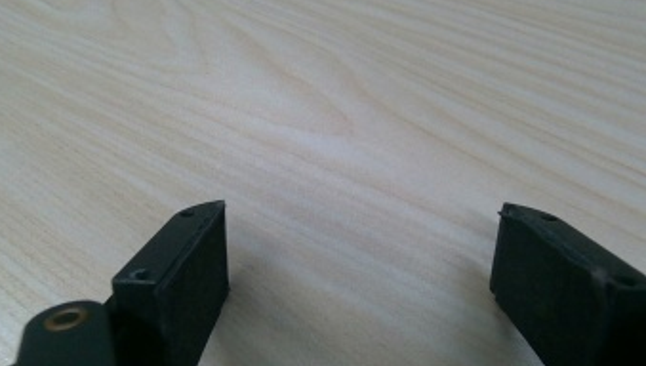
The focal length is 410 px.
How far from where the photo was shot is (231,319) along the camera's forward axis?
9.9 centimetres

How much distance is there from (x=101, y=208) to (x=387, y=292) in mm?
82

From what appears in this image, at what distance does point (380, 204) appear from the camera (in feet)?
0.382

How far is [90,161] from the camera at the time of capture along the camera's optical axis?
4.89 inches

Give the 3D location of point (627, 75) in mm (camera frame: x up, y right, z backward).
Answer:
(37, 106, -146)

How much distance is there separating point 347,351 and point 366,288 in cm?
1.6

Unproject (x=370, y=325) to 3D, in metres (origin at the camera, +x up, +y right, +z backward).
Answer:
(-0.034, 0.011, -0.098)

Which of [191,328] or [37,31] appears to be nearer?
[191,328]

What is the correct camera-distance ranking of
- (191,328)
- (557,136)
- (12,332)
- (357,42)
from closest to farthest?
1. (191,328)
2. (12,332)
3. (557,136)
4. (357,42)

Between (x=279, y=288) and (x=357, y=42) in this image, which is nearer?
(x=279, y=288)

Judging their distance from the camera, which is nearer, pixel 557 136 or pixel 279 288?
pixel 279 288

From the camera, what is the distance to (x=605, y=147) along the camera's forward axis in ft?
0.420

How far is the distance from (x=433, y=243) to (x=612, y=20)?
0.125m

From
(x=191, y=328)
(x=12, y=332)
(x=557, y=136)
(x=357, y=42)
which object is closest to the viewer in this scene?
(x=191, y=328)

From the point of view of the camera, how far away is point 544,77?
0.145 m

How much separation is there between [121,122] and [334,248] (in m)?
0.080

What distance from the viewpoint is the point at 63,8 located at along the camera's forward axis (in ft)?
0.539

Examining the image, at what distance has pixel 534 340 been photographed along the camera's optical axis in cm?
7.6

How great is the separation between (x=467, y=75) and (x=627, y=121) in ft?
0.171

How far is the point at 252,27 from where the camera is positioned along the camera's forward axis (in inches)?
6.22

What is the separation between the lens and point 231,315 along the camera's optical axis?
0.099m

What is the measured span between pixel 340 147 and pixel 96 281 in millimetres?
76

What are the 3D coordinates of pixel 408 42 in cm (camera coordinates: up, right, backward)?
(5.1, 3.1, -15.4)
